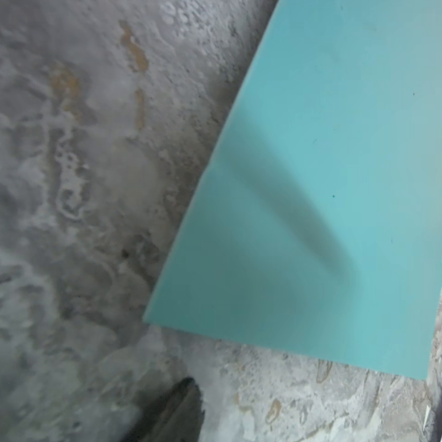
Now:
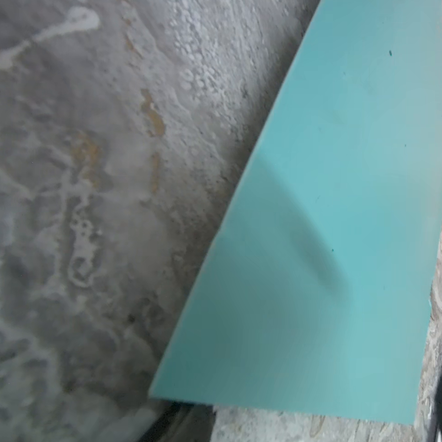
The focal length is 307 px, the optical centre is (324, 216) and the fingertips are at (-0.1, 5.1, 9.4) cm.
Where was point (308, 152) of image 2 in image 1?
[303, 94]
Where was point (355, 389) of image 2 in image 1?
[362, 339]
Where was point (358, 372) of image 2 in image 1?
[364, 324]
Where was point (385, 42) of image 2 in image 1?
out of view
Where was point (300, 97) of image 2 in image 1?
[292, 34]
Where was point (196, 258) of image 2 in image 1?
[189, 199]
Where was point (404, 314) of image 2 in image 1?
[415, 271]
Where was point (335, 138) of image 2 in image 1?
[332, 81]
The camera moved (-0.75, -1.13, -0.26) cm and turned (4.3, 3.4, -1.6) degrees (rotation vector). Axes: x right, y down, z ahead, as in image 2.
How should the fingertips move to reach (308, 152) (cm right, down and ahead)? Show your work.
Same point in image 1: (303, 94)
Lens distortion: small, but non-square pixels can throw off triangulation
Depth by eye ≈ 12.3 cm
Right of the camera ≈ -0.6 cm
Down from the camera ≈ -2.4 cm
Offset = (right, down, depth) - fingertips = (-0.6, -2.4, 12.3) - (-0.1, 5.1, 9.4) = (-0.5, -7.5, 2.9) cm
Would closing now pinch that exact spot? no
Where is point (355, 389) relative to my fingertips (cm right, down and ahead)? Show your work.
Same point in image 1: (362, 339)
Lens distortion: small, but non-square pixels can throw off triangulation
Depth by eye ≈ 16.1 cm
Right of the camera ≈ 1.7 cm
Down from the camera ≈ 8.4 cm
Offset = (right, down, depth) - fingertips = (1.7, 8.4, 16.1) - (-0.1, 5.1, 9.4) = (1.8, 3.3, 6.7) cm
Would closing now pinch that exact spot? no
